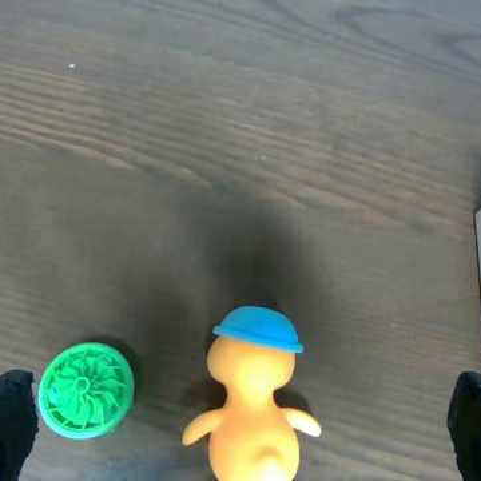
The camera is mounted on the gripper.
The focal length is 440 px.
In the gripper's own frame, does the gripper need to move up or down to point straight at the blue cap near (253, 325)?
down
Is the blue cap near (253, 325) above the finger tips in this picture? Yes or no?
yes
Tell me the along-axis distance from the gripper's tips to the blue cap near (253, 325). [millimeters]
roughly 132 mm
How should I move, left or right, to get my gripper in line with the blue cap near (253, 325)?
right
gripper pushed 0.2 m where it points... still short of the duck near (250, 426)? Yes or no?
no
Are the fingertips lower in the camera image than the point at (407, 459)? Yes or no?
no
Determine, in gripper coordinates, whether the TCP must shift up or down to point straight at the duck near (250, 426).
down
